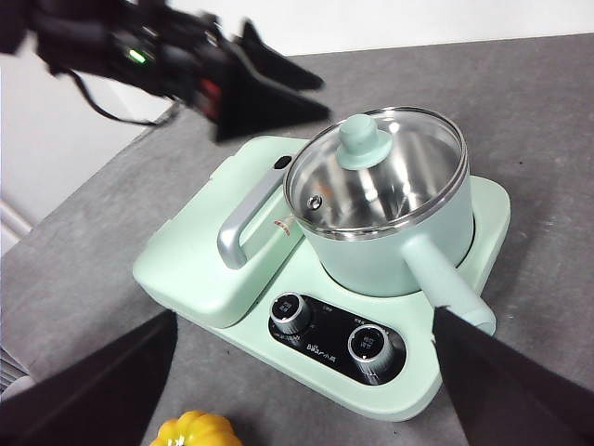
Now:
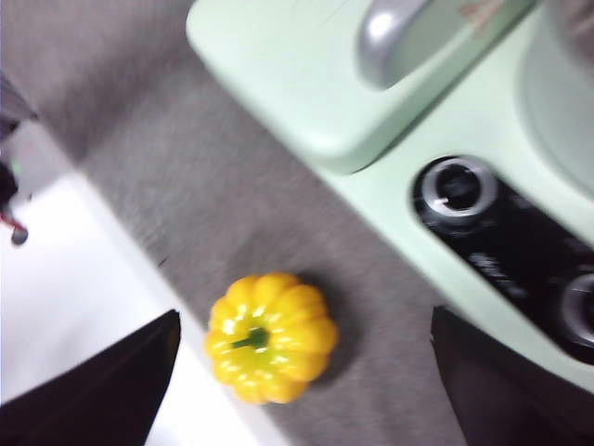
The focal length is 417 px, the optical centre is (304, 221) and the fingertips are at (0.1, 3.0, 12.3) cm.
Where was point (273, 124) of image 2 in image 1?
[181, 304]
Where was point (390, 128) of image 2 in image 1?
[249, 289]
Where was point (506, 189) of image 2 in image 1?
[318, 302]
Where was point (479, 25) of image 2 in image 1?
[286, 228]
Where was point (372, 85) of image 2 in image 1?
[233, 267]
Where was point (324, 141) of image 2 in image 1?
[210, 305]
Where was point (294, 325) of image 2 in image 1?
[203, 435]
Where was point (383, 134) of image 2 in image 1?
[245, 293]
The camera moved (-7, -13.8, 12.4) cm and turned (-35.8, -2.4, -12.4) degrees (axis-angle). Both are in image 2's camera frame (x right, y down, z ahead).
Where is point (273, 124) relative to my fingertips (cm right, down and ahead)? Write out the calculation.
In image 1: (181, 304)
Lens distortion: small
Corrected for the turn = (181, 304) rotated by (35.8, 2.4, 12.4) degrees = (204, 3)
Shift in y = 3 - 124 = -121 px
Pixels from centre = 3 - 221 = -218 px
Depth = (focal length * move down - pixels from centre * move ahead) / shift = (417 * (-13.8) - (-218) * 12.4) / (-121) = (-5754.6 - (-2703.2)) / (-121) = -3051.4 / (-121) = 25.2 cm
Right of the camera = (x - centre x) * depth / focal length = (273 - 304) * 25.2 / 417 = -1.9 cm
Down from the camera = (y - centre y) * depth / focal length = (124 - 221) * 25.2 / 417 = -5.9 cm
Offset = (right, down, depth) - fingertips = (-1.9, -5.9, 25.2) - (0.1, 3.0, 12.3) = (-2.0, -8.9, 12.9) cm
Between the fingers? no
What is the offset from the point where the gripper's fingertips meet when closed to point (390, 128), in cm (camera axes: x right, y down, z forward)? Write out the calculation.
In image 1: (249, 289)
Lens distortion: small
Corrected for the turn = (249, 289) rotated by (35.8, 2.4, 12.4) degrees = (278, 2)
Shift in y = 2 - 128 = -126 px
Pixels from centre = 2 - 221 = -219 px
Depth = (focal length * move down - pixels from centre * move ahead) / shift = (417 * (-13.8) - (-219) * 12.4) / (-126) = (-5754.6 - (-2715.6)) / (-126) = -3039 / (-126) = 24.1 cm
Right of the camera = (x - centre x) * depth / focal length = (390 - 304) * 24.1 / 417 = 5.0 cm
Down from the camera = (y - centre y) * depth / focal length = (128 - 221) * 24.1 / 417 = -5.4 cm
Offset = (right, down, depth) - fingertips = (5.0, -5.4, 24.1) - (0.1, 3.0, 12.3) = (4.9, -8.4, 11.8) cm
Between the fingers? no
